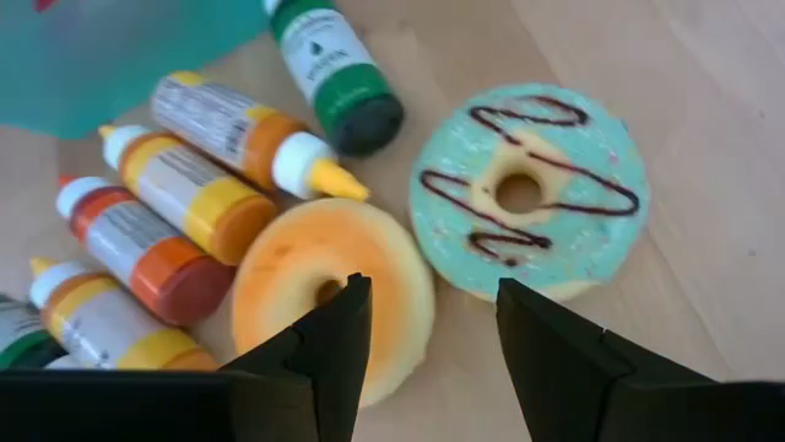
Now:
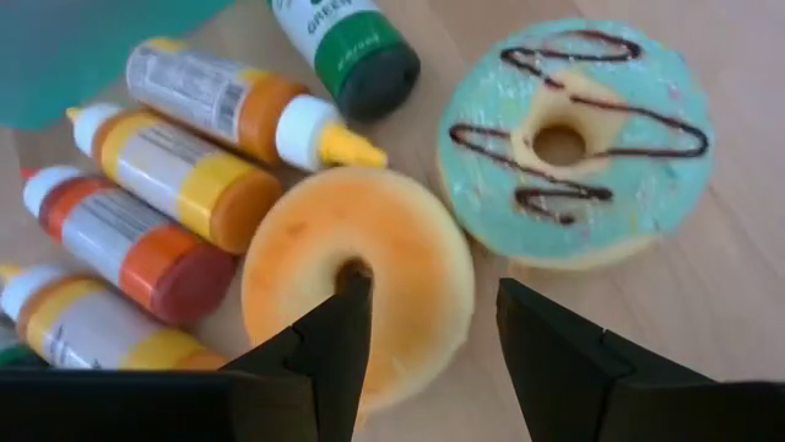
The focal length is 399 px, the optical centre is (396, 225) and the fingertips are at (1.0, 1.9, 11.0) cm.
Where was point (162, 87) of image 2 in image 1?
[182, 116]
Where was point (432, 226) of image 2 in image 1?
[400, 257]
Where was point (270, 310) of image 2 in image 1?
[255, 320]
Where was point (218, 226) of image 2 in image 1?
[218, 242]
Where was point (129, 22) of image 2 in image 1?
[160, 54]
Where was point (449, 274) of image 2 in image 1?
[412, 300]
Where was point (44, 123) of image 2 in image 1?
[80, 134]
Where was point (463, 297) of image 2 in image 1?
[423, 321]
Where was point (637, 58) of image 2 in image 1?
[583, 124]
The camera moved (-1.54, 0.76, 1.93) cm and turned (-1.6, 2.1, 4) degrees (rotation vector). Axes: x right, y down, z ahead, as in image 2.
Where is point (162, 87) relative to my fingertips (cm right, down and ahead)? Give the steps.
In image 1: (182, 116)
Lens distortion: small
Without the rotation = (182, 116) rotated by (1.6, -2.1, -4) degrees = (153, 118)
Disparity in y = 118 - 87 = 31 px
Pixels from centre = 118 - 225 = -107 px
Depth = (focal length * move down - pixels from centre * move ahead) / disparity = (399 * 0.76 - (-107) * 1.93) / 31 = (303.24 - (-206.51)) / 31 = 509.75 / 31 = 16.4 cm
Right of the camera ~ -9.7 cm
Down from the camera ~ -5.8 cm
From the fingertips = (right, down, depth) - fingertips = (-9.7, -5.8, 16.4) - (1.0, 1.9, 11.0) = (-10.7, -7.7, 5.4) cm
Between the fingers? no
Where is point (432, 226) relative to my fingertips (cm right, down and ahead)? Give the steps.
In image 1: (400, 257)
Lens distortion: small
Without the rotation = (400, 257) rotated by (1.6, -2.1, -4) degrees = (387, 246)
Disparity in x = 387 - 432 = -45 px
Pixels from centre = 387 - 396 = -9 px
Depth = (focal length * move right - pixels from centre * move ahead) / disparity = (399 * (-1.54) - (-9) * 1.93) / (-45) = (-614.46 - (-17.37)) / (-45) = -597.09 / (-45) = 13.3 cm
Right of the camera = (x - centre x) * depth / focal length = (432 - 396) * 13.3 / 399 = 1.2 cm
Down from the camera = (y - centre y) * depth / focal length = (226 - 225) * 13.3 / 399 = 0.0 cm
From the fingertips = (right, down, depth) - fingertips = (1.2, 0.0, 13.3) - (1.0, 1.9, 11.0) = (0.2, -1.9, 2.3) cm
Between the fingers? no
